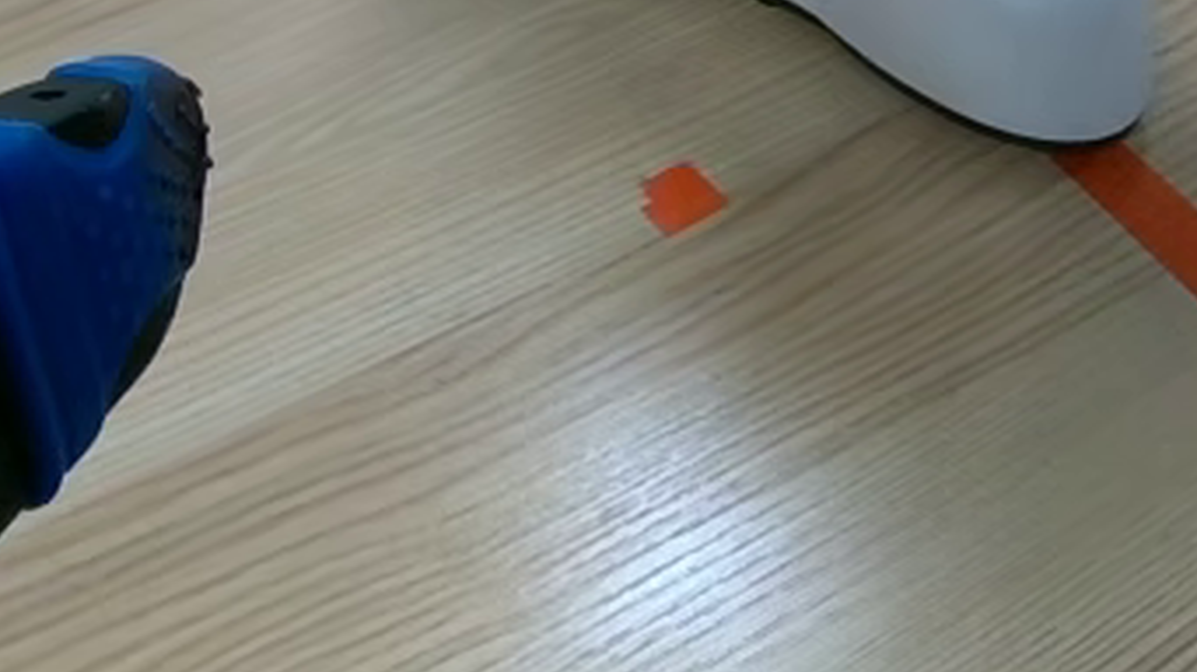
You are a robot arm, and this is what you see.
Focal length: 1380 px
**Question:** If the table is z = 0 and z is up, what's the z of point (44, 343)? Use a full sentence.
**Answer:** Point (44, 343) is 20.2 centimetres above the table.

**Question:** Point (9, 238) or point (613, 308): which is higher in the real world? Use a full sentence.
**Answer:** Of point (9, 238) and point (613, 308), point (9, 238) is higher.

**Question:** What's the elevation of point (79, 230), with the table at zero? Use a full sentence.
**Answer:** Measured up from the table, point (79, 230) is at 20.6 centimetres.

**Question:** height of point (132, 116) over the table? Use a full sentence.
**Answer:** Relative to the table, the height of point (132, 116) is 20.7 centimetres.

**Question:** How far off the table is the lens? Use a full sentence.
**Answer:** The camera is 28.1 centimetres above the table.

